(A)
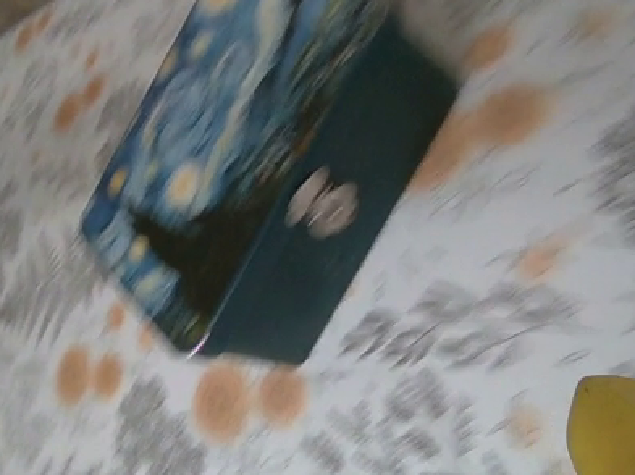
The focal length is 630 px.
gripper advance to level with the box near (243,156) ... 19 cm
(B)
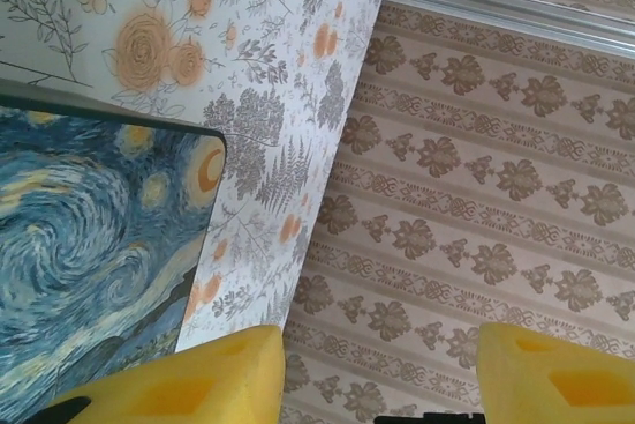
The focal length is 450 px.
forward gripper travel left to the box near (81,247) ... 4 cm
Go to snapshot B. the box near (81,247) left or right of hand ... left
